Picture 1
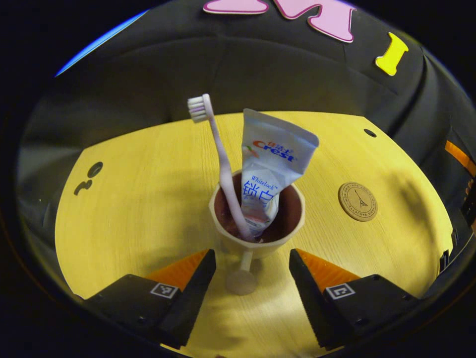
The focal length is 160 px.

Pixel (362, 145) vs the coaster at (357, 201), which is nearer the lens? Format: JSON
{"answer": "coaster at (357, 201)"}
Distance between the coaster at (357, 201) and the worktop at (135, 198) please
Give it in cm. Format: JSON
{"answer_cm": 37.5}
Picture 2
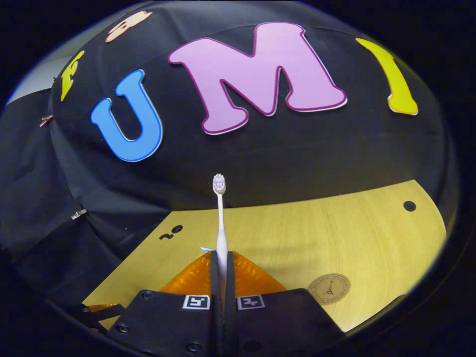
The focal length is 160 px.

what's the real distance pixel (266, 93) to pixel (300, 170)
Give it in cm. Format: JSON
{"answer_cm": 25.6}
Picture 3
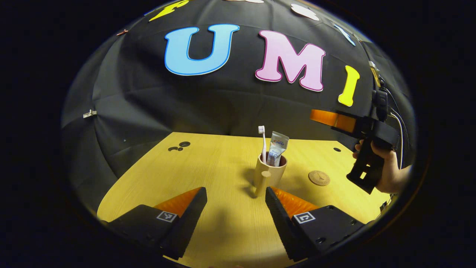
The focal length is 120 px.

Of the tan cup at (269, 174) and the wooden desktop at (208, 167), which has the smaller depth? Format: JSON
{"answer": "tan cup"}
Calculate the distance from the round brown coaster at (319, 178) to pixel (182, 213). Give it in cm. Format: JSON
{"answer_cm": 41.2}
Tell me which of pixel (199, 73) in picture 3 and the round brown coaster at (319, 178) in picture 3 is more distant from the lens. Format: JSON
{"answer": "pixel (199, 73) in picture 3"}
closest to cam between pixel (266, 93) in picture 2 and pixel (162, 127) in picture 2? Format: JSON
{"answer": "pixel (266, 93) in picture 2"}
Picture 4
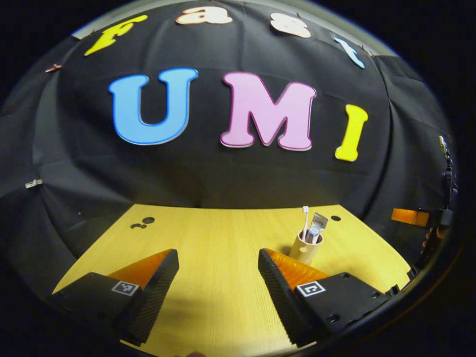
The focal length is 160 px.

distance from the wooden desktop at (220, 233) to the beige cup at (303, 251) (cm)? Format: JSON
{"answer_cm": 28.3}
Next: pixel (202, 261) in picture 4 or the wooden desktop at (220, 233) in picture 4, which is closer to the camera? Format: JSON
{"answer": "pixel (202, 261) in picture 4"}
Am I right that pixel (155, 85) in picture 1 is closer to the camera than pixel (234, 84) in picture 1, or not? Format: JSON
{"answer": true}
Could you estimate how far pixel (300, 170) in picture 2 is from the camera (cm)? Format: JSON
{"answer_cm": 44.4}
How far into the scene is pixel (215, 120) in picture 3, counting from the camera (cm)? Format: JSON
{"answer_cm": 53.7}
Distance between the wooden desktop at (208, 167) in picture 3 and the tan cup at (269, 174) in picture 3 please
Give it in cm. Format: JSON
{"answer_cm": 20.8}
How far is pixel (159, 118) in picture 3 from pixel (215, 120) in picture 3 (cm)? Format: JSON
{"answer_cm": 28.9}
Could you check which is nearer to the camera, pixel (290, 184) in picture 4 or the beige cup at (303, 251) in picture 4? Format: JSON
{"answer": "beige cup at (303, 251) in picture 4"}
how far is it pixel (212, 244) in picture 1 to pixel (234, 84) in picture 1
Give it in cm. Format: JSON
{"answer_cm": 33.5}
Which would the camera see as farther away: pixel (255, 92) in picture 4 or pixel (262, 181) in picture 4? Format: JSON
{"answer": "pixel (262, 181) in picture 4"}
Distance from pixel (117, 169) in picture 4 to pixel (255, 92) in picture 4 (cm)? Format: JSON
{"answer_cm": 59.5}
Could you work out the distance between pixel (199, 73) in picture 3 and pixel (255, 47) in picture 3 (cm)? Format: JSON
{"answer_cm": 25.1}
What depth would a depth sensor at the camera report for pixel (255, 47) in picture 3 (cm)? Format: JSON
{"answer_cm": 33.9}
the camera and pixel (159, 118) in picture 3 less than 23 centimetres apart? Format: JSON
{"answer": false}
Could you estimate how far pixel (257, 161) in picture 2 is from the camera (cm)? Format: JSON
{"answer_cm": 44.6}
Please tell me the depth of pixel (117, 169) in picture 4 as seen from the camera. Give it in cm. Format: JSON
{"answer_cm": 48.4}
